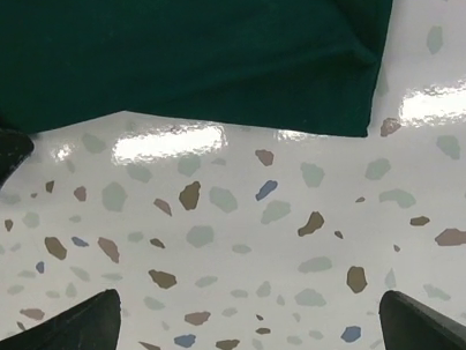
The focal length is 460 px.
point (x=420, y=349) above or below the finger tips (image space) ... below
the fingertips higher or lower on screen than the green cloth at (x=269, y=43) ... lower
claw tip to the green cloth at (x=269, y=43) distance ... 13 centimetres
